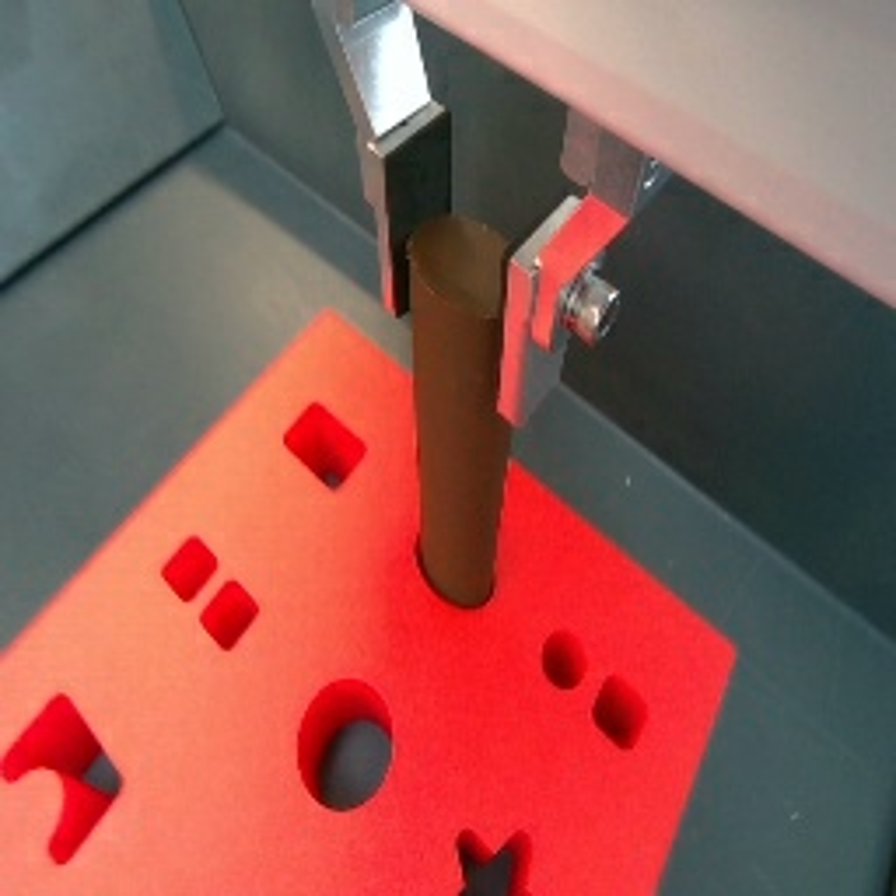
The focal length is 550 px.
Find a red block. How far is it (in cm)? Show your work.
Position in the image: (267, 600)
Edge pixels: (54, 605), (680, 605)
Apparent size = 680 - 54 = 626 px
Physical size ≈ 25.8 cm
Distance = focal length × physical size / apparent size = 550 × 25.8 / 626 = 22.7 cm
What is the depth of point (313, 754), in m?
0.22
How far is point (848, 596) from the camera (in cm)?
28.1
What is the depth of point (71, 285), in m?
0.36
